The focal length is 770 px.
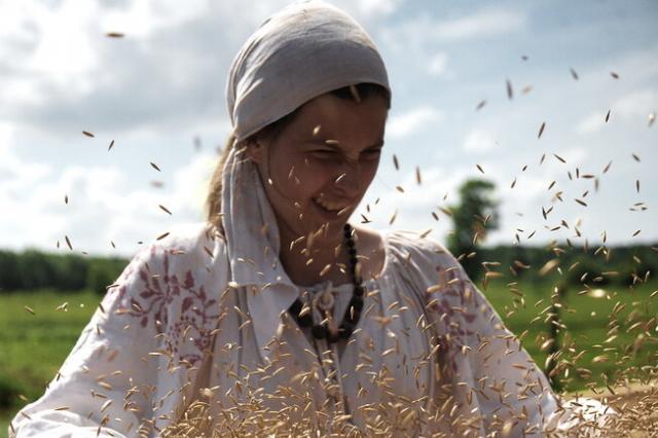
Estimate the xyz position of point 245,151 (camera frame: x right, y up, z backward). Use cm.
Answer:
(-30, 24, -275)

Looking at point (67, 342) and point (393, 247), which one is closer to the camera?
point (393, 247)

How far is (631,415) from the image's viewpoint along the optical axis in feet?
8.04

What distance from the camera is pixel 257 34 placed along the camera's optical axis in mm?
2723

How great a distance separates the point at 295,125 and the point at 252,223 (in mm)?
413

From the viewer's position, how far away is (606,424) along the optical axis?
2393mm

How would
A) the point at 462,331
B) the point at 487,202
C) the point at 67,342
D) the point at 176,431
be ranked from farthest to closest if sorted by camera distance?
1. the point at 487,202
2. the point at 67,342
3. the point at 462,331
4. the point at 176,431

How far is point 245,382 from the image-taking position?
2576 millimetres

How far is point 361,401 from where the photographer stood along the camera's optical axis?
2.64 m

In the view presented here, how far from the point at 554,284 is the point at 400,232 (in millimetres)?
758

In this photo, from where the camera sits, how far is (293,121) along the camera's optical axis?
2.57 metres

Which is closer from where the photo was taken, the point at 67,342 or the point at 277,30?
the point at 277,30

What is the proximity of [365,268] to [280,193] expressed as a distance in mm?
512

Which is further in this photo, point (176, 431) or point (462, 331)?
point (462, 331)

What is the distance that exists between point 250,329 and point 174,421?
0.41 m

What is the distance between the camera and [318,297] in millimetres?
2768

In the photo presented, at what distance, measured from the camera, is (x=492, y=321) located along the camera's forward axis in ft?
9.78

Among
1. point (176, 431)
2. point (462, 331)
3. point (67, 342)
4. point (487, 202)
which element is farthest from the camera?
point (487, 202)

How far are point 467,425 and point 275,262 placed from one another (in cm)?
83

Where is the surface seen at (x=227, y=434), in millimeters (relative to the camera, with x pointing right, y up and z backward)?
(-303, -643, -2309)

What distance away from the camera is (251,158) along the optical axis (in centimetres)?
272

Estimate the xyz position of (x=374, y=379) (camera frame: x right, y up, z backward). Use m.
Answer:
(0.16, -0.55, -2.66)

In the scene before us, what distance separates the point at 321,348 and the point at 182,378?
1.60 ft
